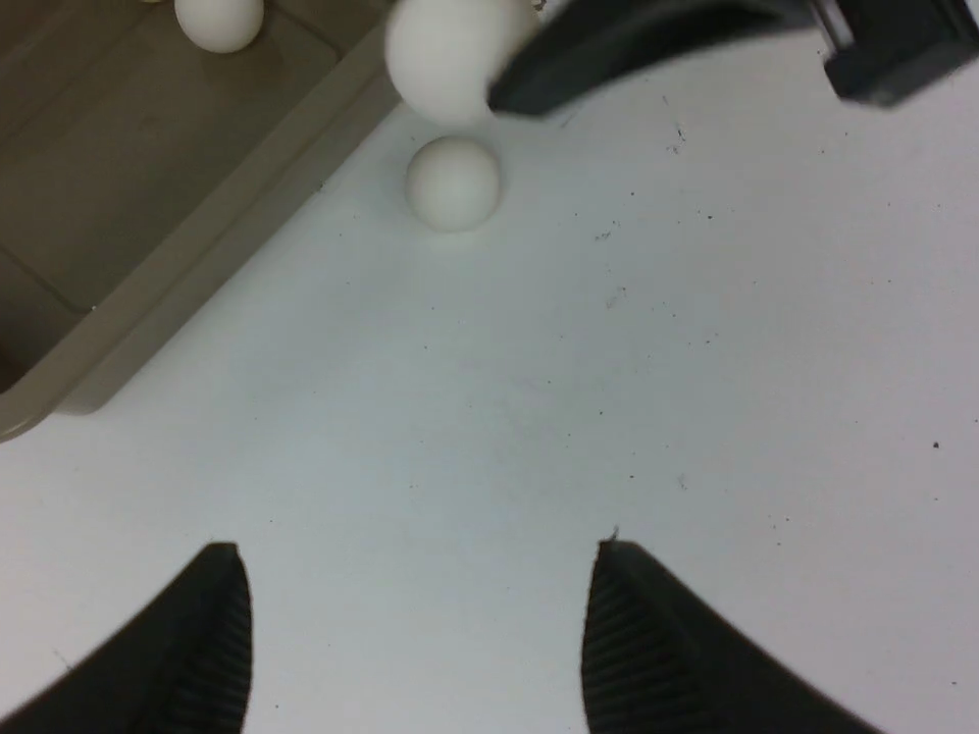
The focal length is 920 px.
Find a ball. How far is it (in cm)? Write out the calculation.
Position in the image: (454, 174)
Opposite edges: (406, 184), (501, 184)
Size in pixels = 501 - 406 = 95 px
Real size: about 4.1 cm
Distance from the camera = focal length * real size / size in pixels = 920 * 4.1 / 95 = 39.7 cm
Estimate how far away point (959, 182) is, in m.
0.407
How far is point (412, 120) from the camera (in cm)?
43.6
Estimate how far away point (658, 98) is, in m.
0.432
